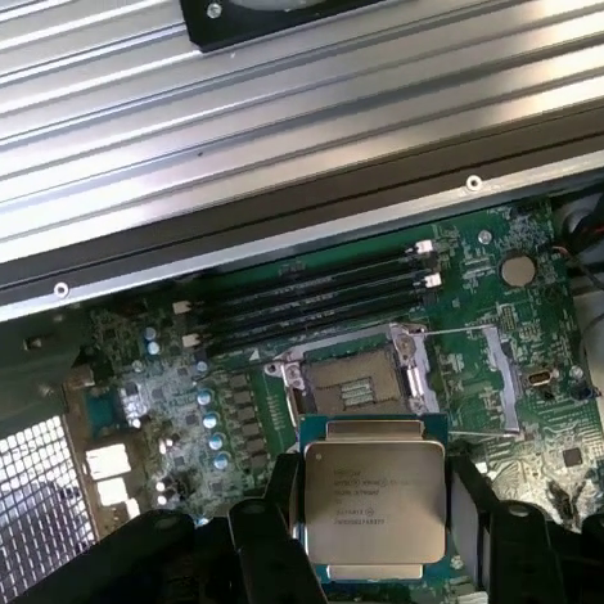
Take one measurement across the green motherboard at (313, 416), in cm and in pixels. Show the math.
Actual span ~ 27.6 cm
Edges: (150, 453), (579, 358)
Apparent span = sqrt((579 - 150)**2 + (453 - 358)**2) = 439 px
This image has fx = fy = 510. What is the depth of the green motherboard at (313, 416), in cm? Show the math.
Distance from the camera = focal length * actual span / apparent span = 510 * 27.6 / 439 = 32.1 cm
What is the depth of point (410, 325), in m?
0.311
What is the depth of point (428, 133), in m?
0.331
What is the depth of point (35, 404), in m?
0.256
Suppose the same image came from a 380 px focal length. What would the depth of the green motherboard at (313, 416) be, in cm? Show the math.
Distance from the camera = focal length * actual span / apparent span = 380 * 27.6 / 439 = 23.9 cm
